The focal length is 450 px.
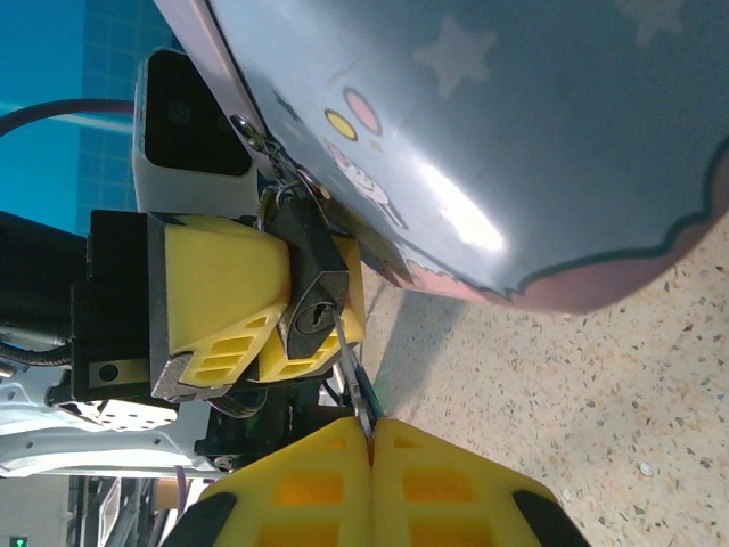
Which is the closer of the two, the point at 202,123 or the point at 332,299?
the point at 332,299

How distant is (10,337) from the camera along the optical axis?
0.667 feet

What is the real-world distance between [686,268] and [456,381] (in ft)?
0.53

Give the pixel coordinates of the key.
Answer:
(351, 370)

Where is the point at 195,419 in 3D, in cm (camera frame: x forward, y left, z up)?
(39.0, 15.0, -12.5)

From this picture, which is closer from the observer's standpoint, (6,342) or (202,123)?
(202,123)

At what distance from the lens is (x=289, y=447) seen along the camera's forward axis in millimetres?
78

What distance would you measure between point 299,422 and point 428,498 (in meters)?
0.38

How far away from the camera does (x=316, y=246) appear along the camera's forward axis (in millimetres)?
107

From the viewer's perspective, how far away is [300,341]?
0.12 meters

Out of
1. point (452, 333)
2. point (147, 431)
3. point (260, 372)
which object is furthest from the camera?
point (147, 431)

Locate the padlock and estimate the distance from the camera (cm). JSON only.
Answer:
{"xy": [310, 279], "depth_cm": 10.5}

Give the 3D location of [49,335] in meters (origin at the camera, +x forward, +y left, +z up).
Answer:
(0.205, 0.147, -0.027)

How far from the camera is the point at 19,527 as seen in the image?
311.3cm

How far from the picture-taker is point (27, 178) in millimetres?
619

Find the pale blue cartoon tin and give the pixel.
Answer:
(513, 137)

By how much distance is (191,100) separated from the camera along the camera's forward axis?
17.0 cm

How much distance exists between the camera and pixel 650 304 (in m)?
0.15

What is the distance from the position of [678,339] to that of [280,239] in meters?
0.12

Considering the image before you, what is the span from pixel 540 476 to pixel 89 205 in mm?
686
